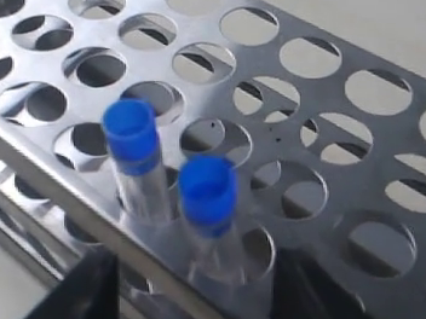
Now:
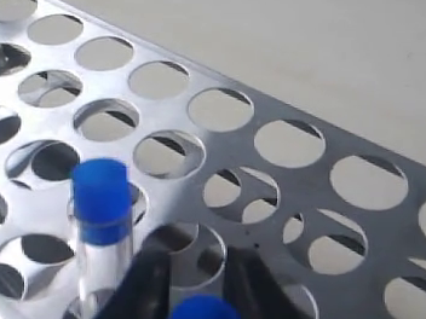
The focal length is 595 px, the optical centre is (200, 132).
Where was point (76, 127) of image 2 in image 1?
[121, 37]
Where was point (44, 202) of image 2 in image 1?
[97, 98]
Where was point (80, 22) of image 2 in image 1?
out of view
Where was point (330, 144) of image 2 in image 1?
[346, 59]
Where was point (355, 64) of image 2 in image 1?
out of view
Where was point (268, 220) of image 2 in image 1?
[288, 120]
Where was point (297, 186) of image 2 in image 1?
[315, 94]
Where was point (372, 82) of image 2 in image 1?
[390, 13]
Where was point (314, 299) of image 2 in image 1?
[323, 180]
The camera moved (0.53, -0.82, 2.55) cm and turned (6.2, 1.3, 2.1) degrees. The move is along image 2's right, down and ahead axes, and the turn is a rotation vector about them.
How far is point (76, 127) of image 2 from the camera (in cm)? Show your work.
Match in image 1: (121, 37)
Lens distortion: small
Corrected for the turn = (121, 37) rotated by (-6.2, -1.3, -2.1) degrees = (106, 105)
Shift in x = 106 - 76 = 30 px
Pixels from centre = 106 - 200 = -94 px
Depth = (focal length * move right - pixels from centre * move ahead) / shift = (595 * 0.53 - (-94) * 2.55) / 30 = (315.35 - (-239.7)) / 30 = 555.05 / 30 = 18.5 cm
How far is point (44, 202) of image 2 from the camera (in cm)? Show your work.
Match in image 1: (97, 98)
Lens distortion: small
Corrected for the turn = (97, 98) rotated by (-6.2, -1.3, -2.1) degrees = (83, 166)
Shift in x = 83 - 44 = 39 px
Pixels from centre = 83 - 200 = -117 px
Depth = (focal length * move right - pixels from centre * move ahead) / shift = (595 * 0.53 - (-117) * 2.55) / 39 = (315.35 - (-298.35)) / 39 = 613.7 / 39 = 15.7 cm
